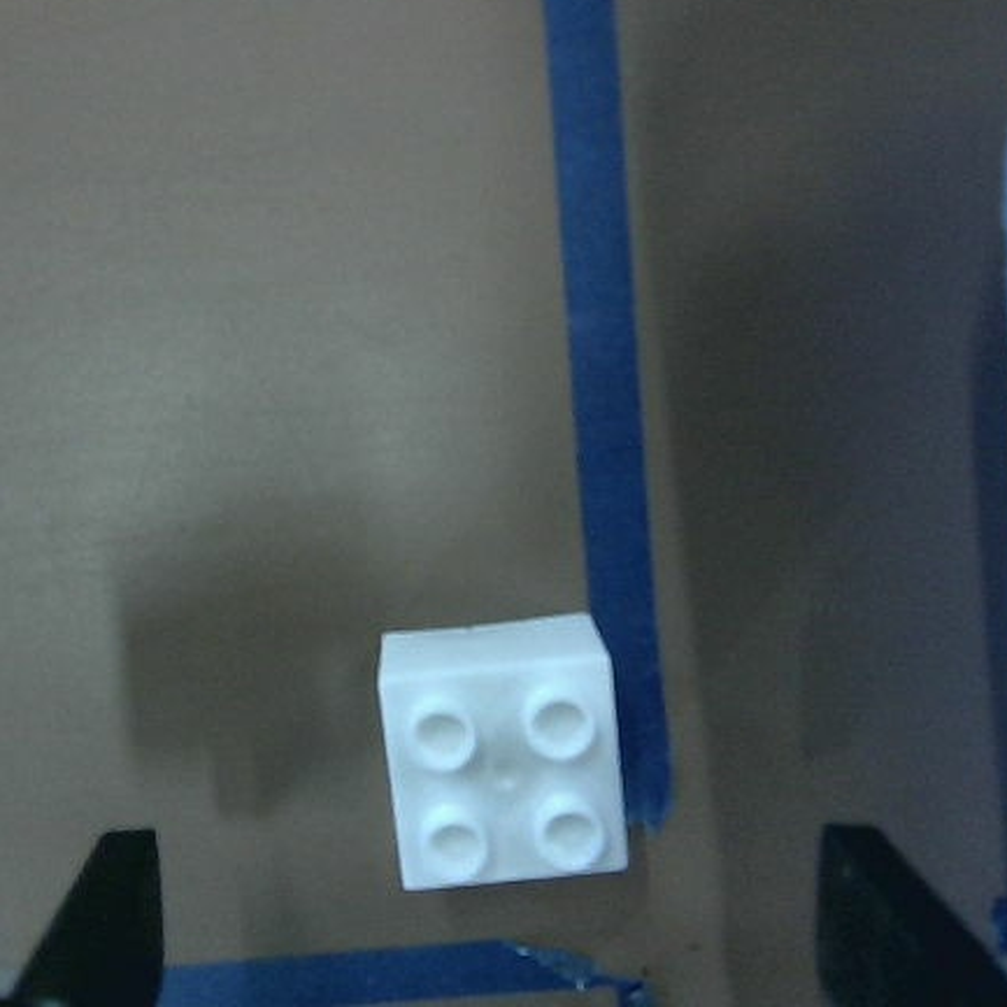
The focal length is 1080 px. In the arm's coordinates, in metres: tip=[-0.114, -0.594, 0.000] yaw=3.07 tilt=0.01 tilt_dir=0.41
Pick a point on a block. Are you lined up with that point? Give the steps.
Block: at (503, 752)
Spot straight below the gripper: (494, 840)
Offset right in the picture: about 0.001 m
Offset up in the picture: about 0.017 m
Picture right, in the arm's axes = (cos(yaw), sin(yaw)) = (cos(3.07), sin(3.07)) = (-0.997, 0.072)
Picture up, in the arm's axes = (-sin(yaw), cos(yaw)) = (-0.072, -0.997)
Move = offset right * picture right + offset up * picture up = 0.001 * (-0.997, 0.072) + 0.017 * (-0.072, -0.997) = (-0.002, -0.017) m
Target = tip + move = (-0.114, -0.594) + (-0.002, -0.017) = (-0.116, -0.611) m
Length of the move = sqrt((-0.002)^2 + (-0.017)^2) = 0.017 m
Lined up (within 0.02 m)? 0.017 < 0.02, so yes
